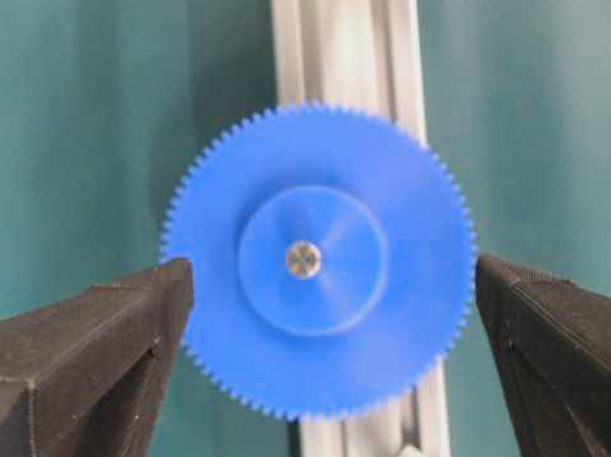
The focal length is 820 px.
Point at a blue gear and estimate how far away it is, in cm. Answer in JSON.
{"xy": [318, 264], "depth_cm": 29.3}
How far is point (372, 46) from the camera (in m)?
0.350
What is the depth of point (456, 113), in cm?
36.7
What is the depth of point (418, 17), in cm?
36.9
